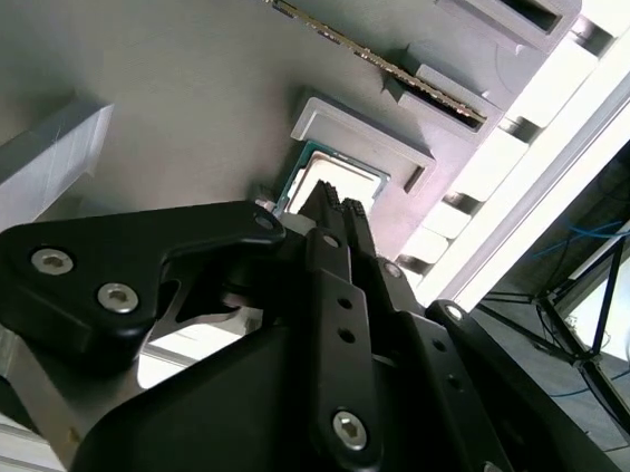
Q: Which of these is closer to the viewer: the memory module at column 435, row 93 or point column 587, row 240? Reply in plain English.
A: Comparing the memory module at column 435, row 93 and point column 587, row 240, the smaller distance from the camera belongs to the memory module at column 435, row 93.
Q: Compute the depth difference, point column 546, row 100 minus point column 273, row 2. Reply in plain English.
A: From the camera, point column 546, row 100 is more distant than point column 273, row 2 by 41mm.
Q: Depth comparison between point column 506, row 131 and point column 423, row 19: which is farther? Reply in plain English.
A: In terms of distance to the camera, between point column 506, row 131 and point column 423, row 19 the larger belongs to point column 506, row 131.
